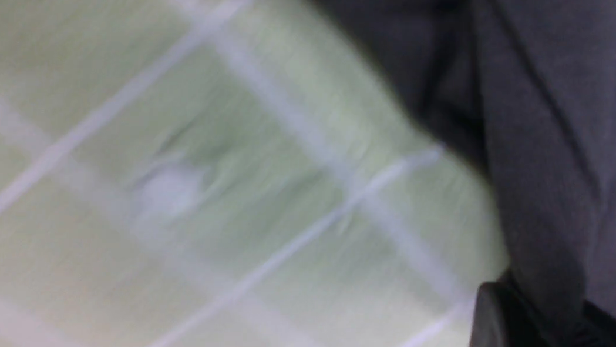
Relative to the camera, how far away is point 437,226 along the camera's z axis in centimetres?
12.6

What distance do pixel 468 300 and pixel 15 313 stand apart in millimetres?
109

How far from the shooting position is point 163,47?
9.9 centimetres

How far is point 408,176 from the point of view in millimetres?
119

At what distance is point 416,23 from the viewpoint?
10.5cm

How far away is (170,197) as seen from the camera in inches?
4.46

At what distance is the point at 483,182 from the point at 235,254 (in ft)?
0.197

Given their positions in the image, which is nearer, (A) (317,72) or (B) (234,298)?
(A) (317,72)

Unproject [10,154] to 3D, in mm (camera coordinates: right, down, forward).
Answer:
(-57, -3, 105)

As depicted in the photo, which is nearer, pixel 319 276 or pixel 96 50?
pixel 96 50

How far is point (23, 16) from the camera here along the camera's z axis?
0.307 feet

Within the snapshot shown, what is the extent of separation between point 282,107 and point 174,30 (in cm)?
2.4

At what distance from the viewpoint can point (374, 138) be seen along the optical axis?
0.372 ft

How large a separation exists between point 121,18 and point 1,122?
30 mm

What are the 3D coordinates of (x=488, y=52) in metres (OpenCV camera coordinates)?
(0.038, -0.026, 0.112)

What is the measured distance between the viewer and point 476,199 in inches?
4.91

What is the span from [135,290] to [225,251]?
2.2 centimetres

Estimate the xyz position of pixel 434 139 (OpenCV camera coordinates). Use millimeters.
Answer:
(28, -8, 116)

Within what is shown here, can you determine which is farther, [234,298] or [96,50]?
[234,298]

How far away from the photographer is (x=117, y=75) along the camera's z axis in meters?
0.100

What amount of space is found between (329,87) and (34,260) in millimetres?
72
